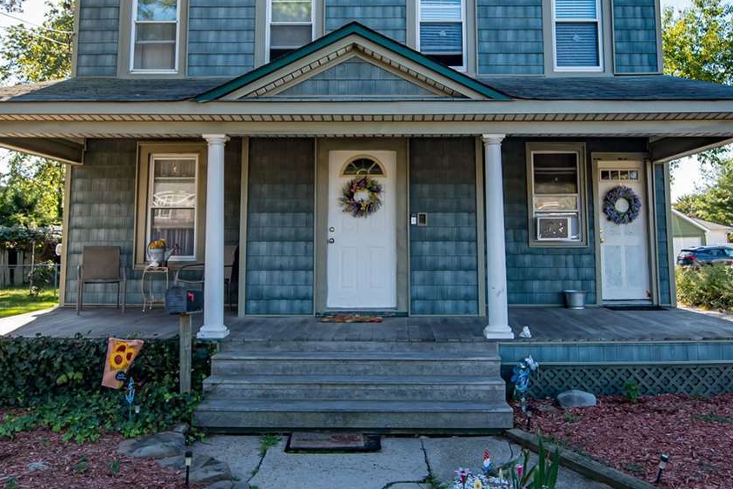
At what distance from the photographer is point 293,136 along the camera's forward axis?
8.76 metres

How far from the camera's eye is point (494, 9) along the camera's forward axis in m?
9.46

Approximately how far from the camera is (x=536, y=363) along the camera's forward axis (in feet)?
24.8

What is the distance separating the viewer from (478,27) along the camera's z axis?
947cm

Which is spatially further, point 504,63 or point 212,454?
point 504,63

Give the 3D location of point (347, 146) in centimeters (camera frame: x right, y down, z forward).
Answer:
(-26, -142, 928)

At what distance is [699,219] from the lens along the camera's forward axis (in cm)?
4499

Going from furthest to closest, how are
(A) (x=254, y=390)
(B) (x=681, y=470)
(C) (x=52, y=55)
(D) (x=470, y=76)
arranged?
1. (C) (x=52, y=55)
2. (D) (x=470, y=76)
3. (A) (x=254, y=390)
4. (B) (x=681, y=470)

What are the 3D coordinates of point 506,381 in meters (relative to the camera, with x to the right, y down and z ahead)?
(1.57, 1.48, 7.58)

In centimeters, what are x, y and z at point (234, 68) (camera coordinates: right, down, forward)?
(-193, -262, 955)

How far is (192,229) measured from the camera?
33.0 ft

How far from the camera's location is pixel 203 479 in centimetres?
555

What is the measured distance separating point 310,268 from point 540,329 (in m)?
3.18

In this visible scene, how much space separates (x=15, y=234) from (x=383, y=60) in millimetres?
18482

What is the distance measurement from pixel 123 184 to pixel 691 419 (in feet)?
26.5

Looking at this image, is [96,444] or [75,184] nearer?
[96,444]

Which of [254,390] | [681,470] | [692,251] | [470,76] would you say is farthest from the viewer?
[692,251]

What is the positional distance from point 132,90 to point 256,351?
3890 millimetres

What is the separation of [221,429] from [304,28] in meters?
5.73

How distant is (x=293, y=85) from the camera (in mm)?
7636

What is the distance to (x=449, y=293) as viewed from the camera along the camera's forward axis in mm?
9349

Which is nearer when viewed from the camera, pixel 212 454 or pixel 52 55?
pixel 212 454

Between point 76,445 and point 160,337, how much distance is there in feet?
4.89
